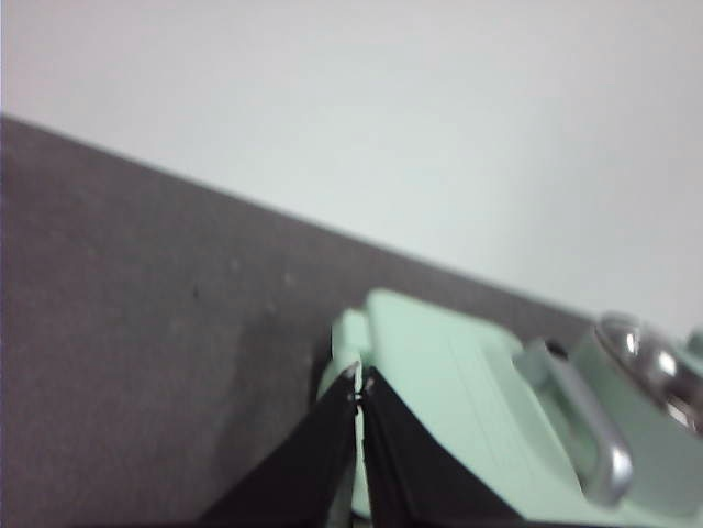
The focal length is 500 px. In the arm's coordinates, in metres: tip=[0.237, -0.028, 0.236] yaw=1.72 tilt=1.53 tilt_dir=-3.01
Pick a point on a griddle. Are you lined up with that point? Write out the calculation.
Griddle: pixel (460, 385)
Spot straight below the gripper: below the image
Gap right in the image ≈ 0.129 m
Gap up in the image ≈ 0.211 m
Image right, in the arm's axes = (cos(yaw), sin(yaw)) = (cos(1.72), sin(1.72)) = (-0.149, 0.989)
Image up, in the arm's axes = (-sin(yaw), cos(yaw)) = (-0.989, -0.149)
Move = gap right · image right + gap up · image up = 0.129 · (-0.149, 0.989) + 0.211 · (-0.989, -0.149) = (-0.228, 0.096) m
Target = tip + move = (0.237, -0.028) + (-0.228, 0.096) = (0.009, 0.068) m
Distance to move = √((-0.228)² + 0.096²) = 0.247 m
Lined up (within 0.02 m)? 0.247 ≥ 0.02, so no
